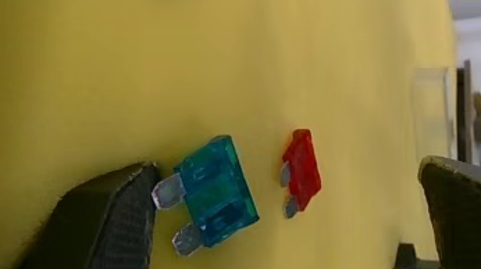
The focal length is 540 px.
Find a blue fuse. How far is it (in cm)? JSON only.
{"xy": [207, 182], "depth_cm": 9.9}
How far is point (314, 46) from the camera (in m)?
0.173
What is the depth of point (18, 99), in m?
0.072
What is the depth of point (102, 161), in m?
0.085
